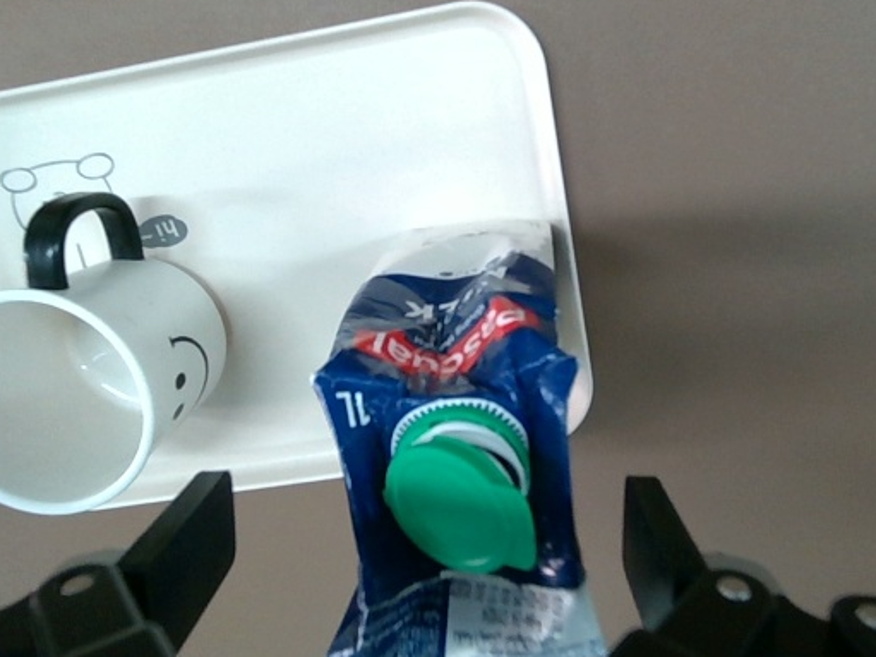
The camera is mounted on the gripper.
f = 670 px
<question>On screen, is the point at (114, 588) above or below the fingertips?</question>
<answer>Below.</answer>
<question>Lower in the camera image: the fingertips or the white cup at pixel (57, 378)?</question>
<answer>The fingertips.</answer>
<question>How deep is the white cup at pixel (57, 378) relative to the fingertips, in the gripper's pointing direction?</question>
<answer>149 mm.</answer>
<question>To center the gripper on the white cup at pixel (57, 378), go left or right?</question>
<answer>Left.</answer>
